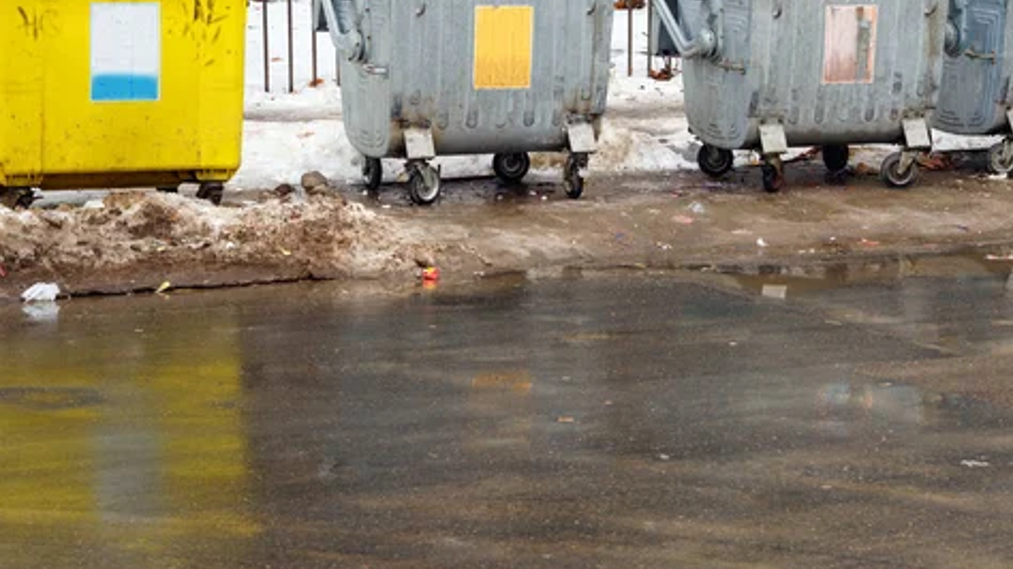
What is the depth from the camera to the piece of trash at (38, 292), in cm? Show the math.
Edge pixels: (20, 294), (61, 292)
Physical span across the view ≈ 16.3 cm
Span in the image = √((61 − 20)² + (294 − 292)²) = 41 px
Focal length ≈ 1980 px
Depth = focal length × physical span ÷ span in the image = 1980 × 16.3 ÷ 41 = 787.2 cm
